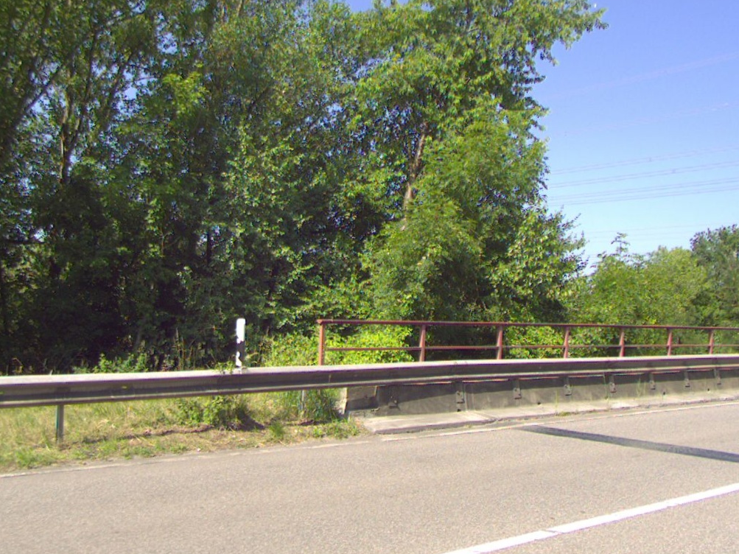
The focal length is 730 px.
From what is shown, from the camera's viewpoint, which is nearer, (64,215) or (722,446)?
(722,446)

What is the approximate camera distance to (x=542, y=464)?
301 inches

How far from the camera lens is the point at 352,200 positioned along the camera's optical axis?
2107 cm

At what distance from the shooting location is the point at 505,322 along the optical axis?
666 inches

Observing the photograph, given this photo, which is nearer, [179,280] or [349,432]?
[349,432]

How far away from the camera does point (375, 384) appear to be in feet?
33.6

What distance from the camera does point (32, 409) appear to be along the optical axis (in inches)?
358

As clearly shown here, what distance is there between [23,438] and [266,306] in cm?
1012

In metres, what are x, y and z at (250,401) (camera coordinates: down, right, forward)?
(1.57, -1.56, 9.35)

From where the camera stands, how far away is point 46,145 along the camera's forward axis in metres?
22.1

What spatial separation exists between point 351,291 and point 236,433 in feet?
33.2

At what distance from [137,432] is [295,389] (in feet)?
8.04

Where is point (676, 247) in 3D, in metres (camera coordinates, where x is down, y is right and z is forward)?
(-2.33, 25.98, 67.21)

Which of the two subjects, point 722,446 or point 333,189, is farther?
point 333,189

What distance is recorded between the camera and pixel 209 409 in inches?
341

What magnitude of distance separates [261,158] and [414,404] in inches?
343

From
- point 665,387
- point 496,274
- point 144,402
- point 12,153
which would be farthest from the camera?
point 12,153

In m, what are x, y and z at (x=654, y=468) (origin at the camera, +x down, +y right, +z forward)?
(1.85, 2.79, 7.64)

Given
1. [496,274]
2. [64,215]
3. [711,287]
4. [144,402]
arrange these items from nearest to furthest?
[144,402] → [496,274] → [64,215] → [711,287]

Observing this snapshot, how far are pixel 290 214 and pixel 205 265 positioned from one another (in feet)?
9.11

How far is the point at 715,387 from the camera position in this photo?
16.0 metres

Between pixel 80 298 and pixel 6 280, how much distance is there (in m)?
4.28

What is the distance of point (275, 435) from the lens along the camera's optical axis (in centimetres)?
847
